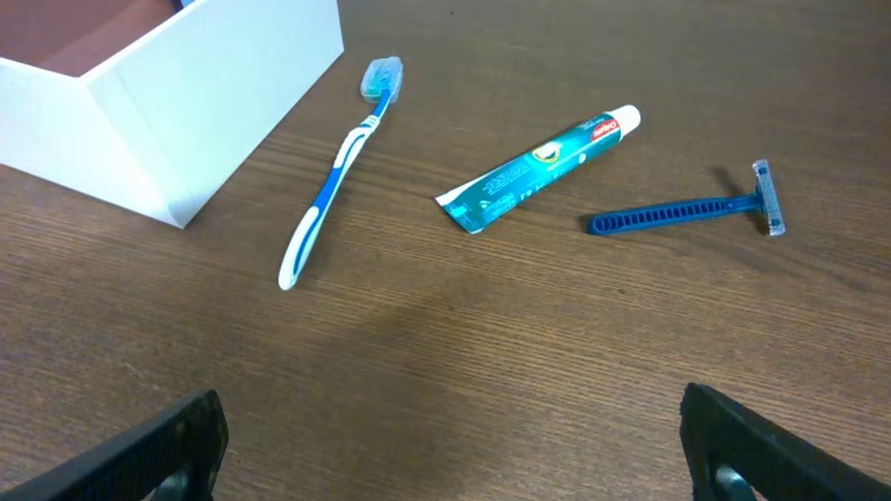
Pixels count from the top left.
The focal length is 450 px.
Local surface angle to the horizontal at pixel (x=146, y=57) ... 89°
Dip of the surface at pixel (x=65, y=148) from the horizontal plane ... 90°
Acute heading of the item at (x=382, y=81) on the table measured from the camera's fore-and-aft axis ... 5°
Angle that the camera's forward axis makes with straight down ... 35°
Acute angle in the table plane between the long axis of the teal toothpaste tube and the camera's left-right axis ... 30°
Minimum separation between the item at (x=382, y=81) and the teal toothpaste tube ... 2 inches
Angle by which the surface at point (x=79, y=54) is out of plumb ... 87°
